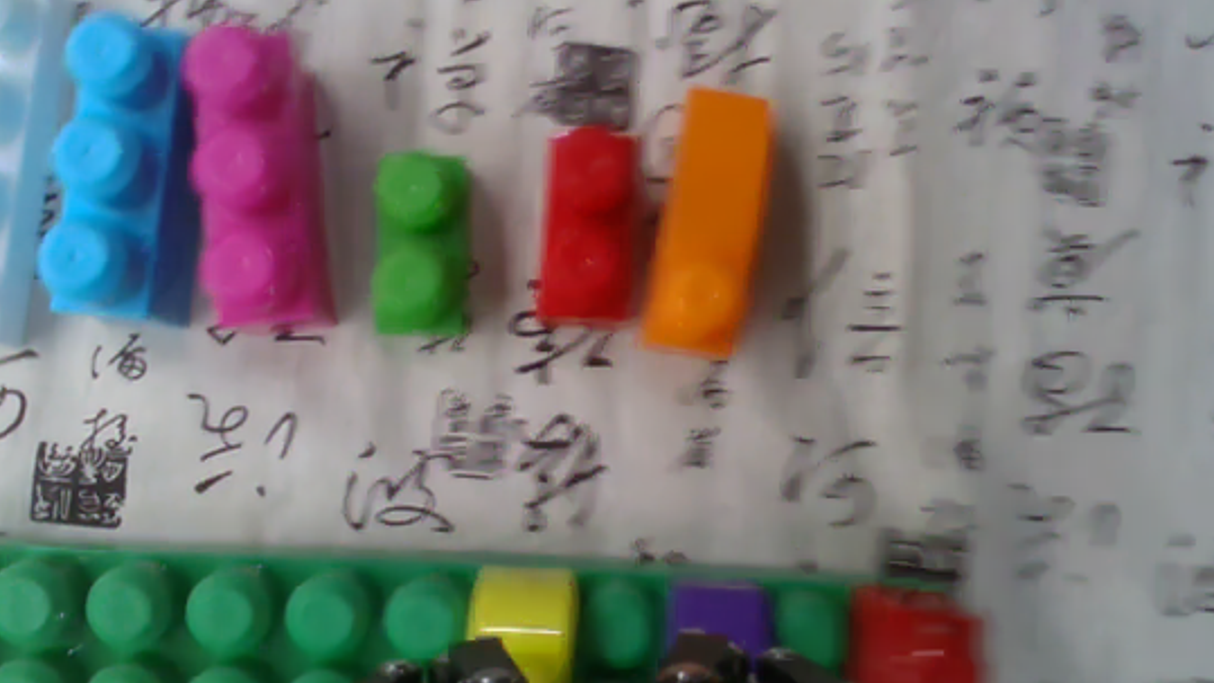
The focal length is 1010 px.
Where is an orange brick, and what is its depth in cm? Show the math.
Position in the image: (699, 296)
Endpoints: (663, 215), (761, 232)
Apparent size = sqrt((761 - 663)**2 + (232 - 215)**2) = 99 px
Actual size ~ 3.4 cm
Distance = focal length * actual size / apparent size = 1010 * 3.4 / 99 = 34.7 cm
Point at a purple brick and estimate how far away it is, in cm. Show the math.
Position in the image: (724, 607)
Endpoints: (670, 619), (771, 619)
Apparent size = 771 - 670 = 101 px
Actual size ~ 3.3 cm
Distance = focal length * actual size / apparent size = 1010 * 3.3 / 101 = 33.0 cm
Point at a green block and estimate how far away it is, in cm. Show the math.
Position in the image: (424, 179)
Endpoints: (421, 152), (421, 332)
Apparent size = 332 - 152 = 180 px
Actual size ~ 6.0 cm
Distance = focal length * actual size / apparent size = 1010 * 6.0 / 180 = 33.7 cm
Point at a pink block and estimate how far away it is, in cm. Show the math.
Position in the image: (248, 84)
Endpoints: (243, 27), (271, 328)
Apparent size = sqrt((271 - 243)**2 + (328 - 27)**2) = 302 px
Actual size ~ 9.4 cm
Distance = focal length * actual size / apparent size = 1010 * 9.4 / 302 = 31.4 cm
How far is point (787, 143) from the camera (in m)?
0.383
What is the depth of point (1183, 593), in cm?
38.3
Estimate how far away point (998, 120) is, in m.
0.388
